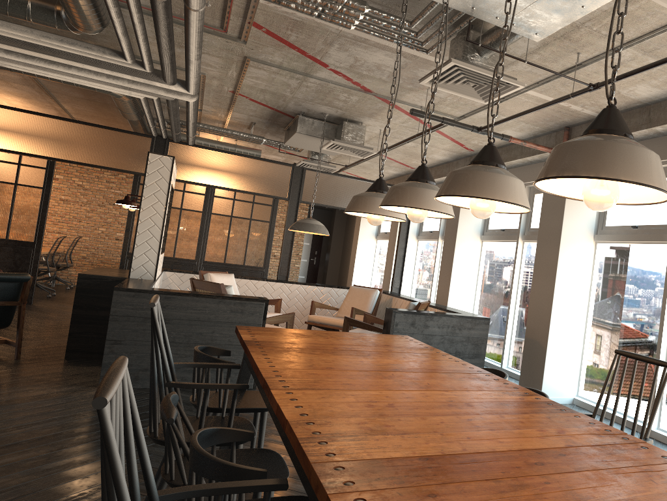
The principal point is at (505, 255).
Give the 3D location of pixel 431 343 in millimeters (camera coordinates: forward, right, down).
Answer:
(5851, -794, 943)

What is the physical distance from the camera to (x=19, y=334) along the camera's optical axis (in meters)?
4.98

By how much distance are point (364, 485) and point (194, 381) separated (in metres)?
2.02

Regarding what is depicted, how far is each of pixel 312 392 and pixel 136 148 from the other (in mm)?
7838

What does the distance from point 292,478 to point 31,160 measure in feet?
27.0

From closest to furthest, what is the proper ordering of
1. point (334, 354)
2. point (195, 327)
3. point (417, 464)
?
point (417, 464) < point (334, 354) < point (195, 327)

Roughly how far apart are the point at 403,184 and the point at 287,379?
3.17 feet

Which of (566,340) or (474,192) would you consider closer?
(474,192)

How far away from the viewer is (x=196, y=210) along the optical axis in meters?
9.25

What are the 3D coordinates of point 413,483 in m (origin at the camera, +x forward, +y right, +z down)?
(1.29, -0.22, 0.54)

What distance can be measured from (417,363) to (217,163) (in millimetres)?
7177

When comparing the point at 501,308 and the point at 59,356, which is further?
the point at 501,308

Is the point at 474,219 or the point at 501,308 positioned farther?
the point at 474,219

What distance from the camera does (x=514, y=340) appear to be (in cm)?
748

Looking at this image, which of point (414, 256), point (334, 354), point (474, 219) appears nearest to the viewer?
point (334, 354)

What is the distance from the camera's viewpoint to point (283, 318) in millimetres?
5772

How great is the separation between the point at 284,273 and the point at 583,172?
866 centimetres

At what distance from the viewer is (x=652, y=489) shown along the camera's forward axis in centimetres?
146

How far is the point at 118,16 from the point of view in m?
3.69

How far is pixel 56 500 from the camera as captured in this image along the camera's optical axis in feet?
8.35

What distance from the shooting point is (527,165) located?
7.46 m

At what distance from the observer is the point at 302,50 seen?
4888 millimetres

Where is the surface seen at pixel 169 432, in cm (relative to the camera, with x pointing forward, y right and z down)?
(182, -112, 59)
